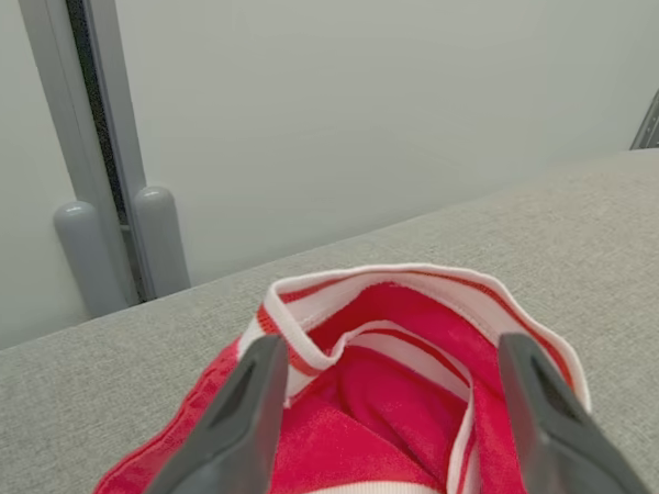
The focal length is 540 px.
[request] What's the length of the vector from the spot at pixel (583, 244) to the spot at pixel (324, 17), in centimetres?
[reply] 38.4 cm
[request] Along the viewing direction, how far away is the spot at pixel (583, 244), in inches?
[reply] It's roughly 12.9 in from the lens.
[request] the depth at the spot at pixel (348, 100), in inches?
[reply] Looks like 26.1 in.
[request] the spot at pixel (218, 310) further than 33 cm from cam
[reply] No.
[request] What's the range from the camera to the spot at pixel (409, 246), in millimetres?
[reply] Roughly 309 mm.
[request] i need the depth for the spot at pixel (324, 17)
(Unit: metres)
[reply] Roughly 0.585 m.
